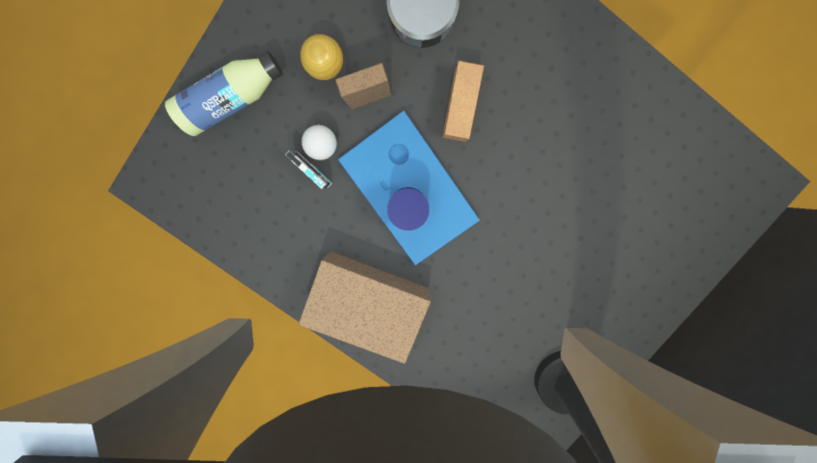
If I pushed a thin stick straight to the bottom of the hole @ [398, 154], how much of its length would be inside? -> 0.4 inches
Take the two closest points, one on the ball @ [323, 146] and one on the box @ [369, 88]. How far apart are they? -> 1.5 inches
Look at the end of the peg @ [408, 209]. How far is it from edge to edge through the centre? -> 2.0 inches
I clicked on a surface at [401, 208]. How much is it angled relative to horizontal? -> 0°
